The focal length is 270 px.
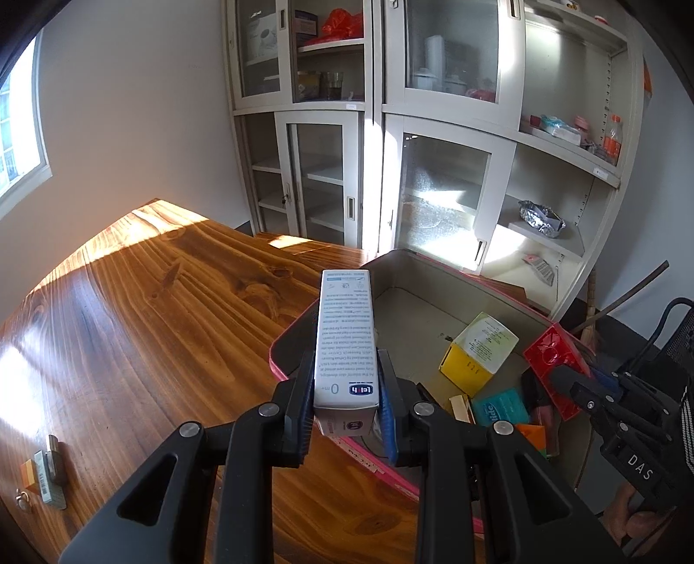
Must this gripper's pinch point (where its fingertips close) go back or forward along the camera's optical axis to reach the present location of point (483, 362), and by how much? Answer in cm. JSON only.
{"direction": "forward", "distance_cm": 4.9}

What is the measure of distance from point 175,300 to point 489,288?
0.365 meters

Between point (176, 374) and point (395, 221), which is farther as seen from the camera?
point (395, 221)

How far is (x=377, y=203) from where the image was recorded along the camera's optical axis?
0.994 meters

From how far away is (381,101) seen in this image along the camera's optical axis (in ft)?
2.336

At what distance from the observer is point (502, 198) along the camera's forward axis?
2.283 feet

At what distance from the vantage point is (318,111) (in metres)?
0.870

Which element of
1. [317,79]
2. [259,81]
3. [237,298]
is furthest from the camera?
[259,81]

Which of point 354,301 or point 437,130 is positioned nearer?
point 354,301

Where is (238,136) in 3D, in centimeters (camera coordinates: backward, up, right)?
(-119.8, 83.1, -56.5)

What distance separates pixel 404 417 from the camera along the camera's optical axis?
0.247 feet

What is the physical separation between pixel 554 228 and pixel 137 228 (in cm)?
122.2

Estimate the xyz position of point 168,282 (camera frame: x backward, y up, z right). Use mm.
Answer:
(-324, 11, -248)

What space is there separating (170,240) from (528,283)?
1.204m

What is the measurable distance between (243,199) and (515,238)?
1488 millimetres

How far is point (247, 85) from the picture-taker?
0.984 meters

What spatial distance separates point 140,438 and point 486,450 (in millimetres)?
269

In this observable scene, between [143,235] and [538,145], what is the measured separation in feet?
3.298

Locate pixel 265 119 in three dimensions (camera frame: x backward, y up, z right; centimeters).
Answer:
(-122.5, 95.0, -43.0)

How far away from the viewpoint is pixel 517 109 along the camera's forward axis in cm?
49.0

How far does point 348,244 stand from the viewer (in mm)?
1225

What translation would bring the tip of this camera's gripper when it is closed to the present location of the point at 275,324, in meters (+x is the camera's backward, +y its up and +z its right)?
(-0.141, -0.001, -0.070)

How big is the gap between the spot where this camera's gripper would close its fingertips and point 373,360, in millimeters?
32

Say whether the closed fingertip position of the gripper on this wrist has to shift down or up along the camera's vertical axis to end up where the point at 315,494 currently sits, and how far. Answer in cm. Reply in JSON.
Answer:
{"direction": "down", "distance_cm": 11.4}

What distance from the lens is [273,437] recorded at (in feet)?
0.233

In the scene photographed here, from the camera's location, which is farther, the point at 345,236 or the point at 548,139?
the point at 345,236

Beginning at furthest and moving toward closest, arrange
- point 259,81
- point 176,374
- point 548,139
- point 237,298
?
point 259,81
point 548,139
point 237,298
point 176,374
